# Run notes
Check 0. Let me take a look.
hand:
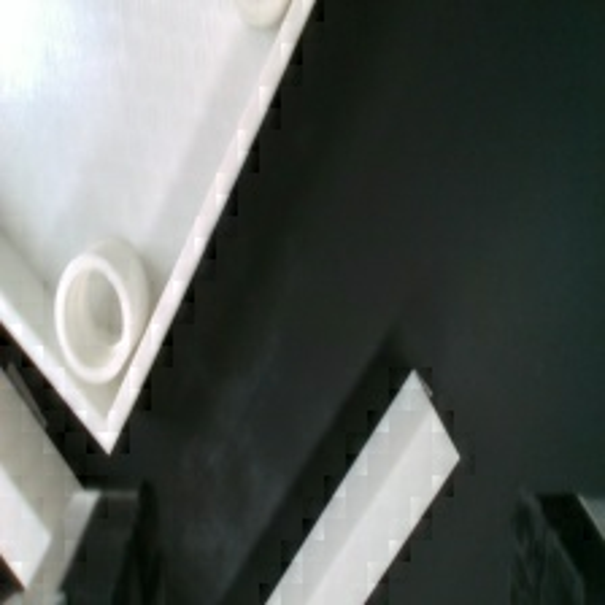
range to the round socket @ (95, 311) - 8.2 in
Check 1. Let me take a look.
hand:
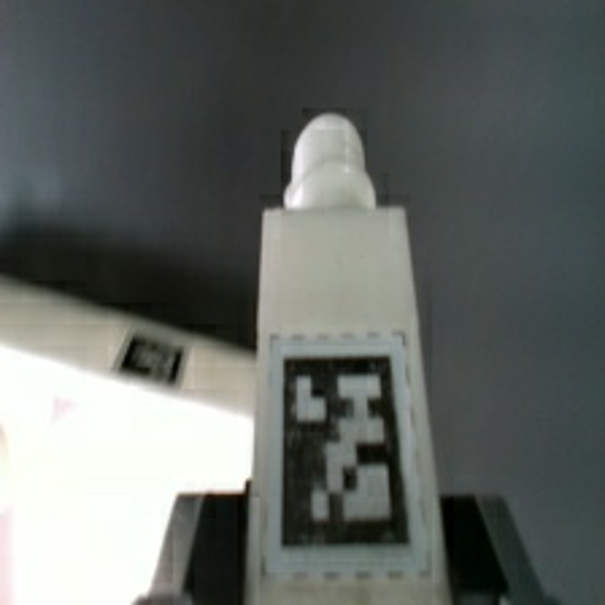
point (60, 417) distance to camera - 7.1 in
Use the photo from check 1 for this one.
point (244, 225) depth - 6.9 in
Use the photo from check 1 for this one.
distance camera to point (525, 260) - 7.4 in
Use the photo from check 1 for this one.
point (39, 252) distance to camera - 6.7 in
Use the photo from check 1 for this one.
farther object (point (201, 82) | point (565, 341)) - point (565, 341)
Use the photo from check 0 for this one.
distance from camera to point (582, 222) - 8.8 in
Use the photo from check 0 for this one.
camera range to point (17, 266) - 7.9 in
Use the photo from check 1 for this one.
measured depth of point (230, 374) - 6.8 in
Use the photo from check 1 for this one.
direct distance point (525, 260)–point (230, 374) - 5.1 in
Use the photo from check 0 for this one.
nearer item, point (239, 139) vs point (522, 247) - point (239, 139)
